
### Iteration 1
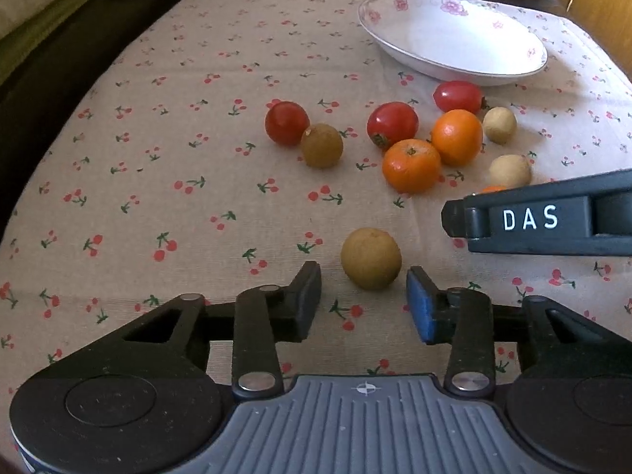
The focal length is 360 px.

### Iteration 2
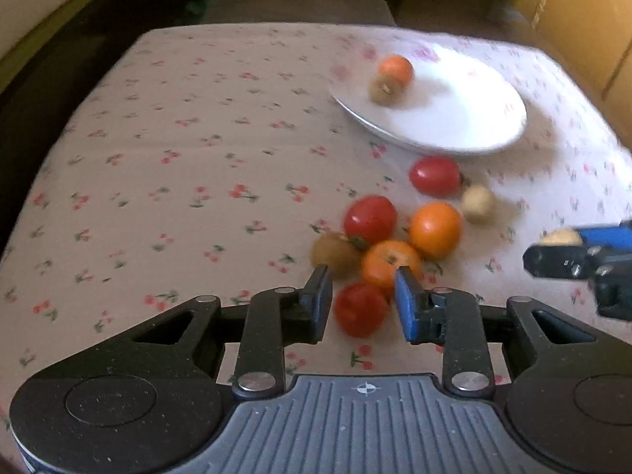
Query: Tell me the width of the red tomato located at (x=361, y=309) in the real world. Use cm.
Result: Around 2.9 cm, I'd say.

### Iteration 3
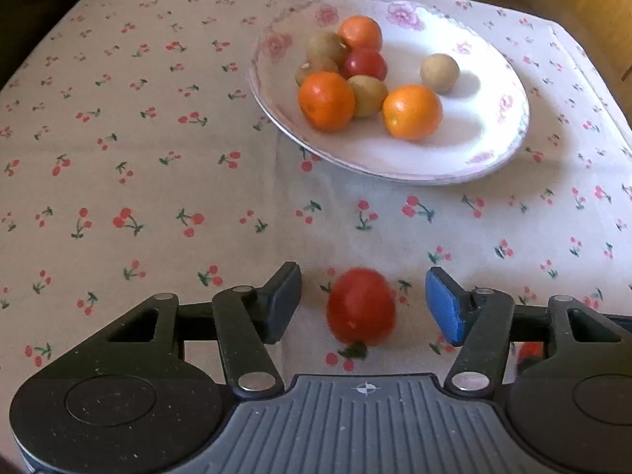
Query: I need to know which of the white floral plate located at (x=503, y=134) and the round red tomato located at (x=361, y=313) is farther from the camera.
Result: My answer is the white floral plate.
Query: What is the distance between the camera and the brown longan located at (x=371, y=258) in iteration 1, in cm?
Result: It's roughly 15.8 cm from the lens.
